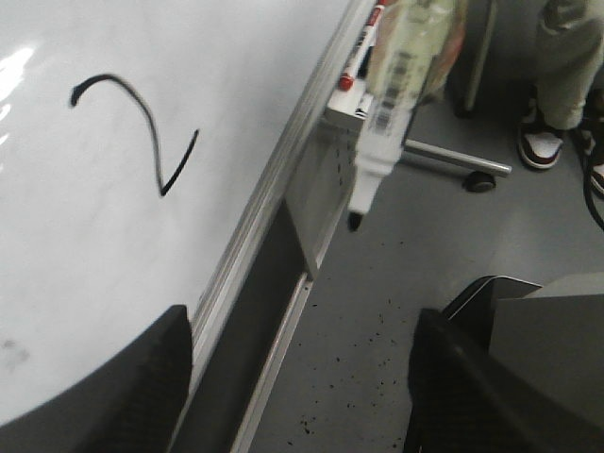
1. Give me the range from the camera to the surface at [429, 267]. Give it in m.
1.117 m.
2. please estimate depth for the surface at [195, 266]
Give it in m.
0.257 m.
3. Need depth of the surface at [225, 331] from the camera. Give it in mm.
269 mm.
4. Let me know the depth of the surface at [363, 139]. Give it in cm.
14.5 cm.
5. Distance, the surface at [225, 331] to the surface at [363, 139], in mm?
168 mm.
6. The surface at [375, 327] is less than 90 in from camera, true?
Yes.
